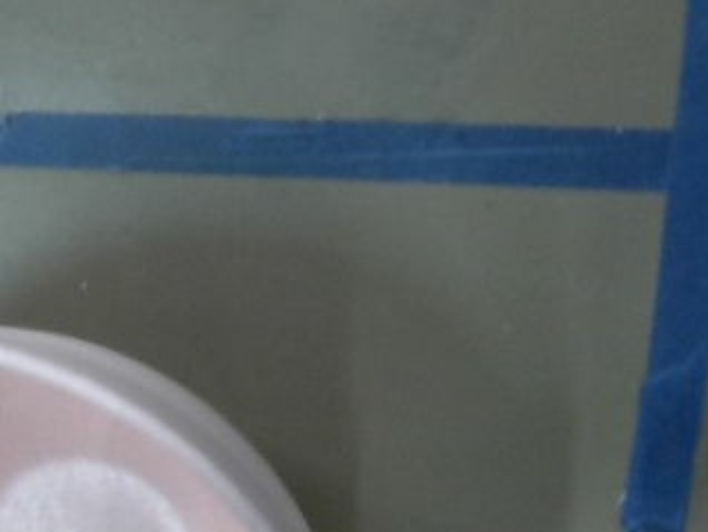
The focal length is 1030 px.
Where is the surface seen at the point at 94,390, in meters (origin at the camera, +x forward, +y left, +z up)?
(0.165, 0.042, -0.020)

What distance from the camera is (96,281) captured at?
0.600 ft

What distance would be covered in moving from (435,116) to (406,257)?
0.078ft

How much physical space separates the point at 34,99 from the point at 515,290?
0.292 ft

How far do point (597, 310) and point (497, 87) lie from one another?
40 mm

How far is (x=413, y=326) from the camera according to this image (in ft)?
0.58

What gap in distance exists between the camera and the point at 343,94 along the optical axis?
0.17 m

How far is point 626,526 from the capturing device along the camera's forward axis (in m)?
0.18

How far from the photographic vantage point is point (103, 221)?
0.18m

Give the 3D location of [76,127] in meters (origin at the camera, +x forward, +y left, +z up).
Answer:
(0.178, 0.048, 0.024)

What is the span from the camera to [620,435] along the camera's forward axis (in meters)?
0.18

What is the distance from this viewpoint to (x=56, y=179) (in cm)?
18.0

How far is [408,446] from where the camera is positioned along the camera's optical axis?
0.18 meters

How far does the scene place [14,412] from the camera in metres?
0.18

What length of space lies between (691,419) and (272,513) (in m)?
0.07

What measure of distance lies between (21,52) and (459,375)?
9.4 centimetres

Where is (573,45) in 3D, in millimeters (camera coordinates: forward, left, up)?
(167, -34, 34)

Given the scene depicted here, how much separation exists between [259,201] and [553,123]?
0.05 metres
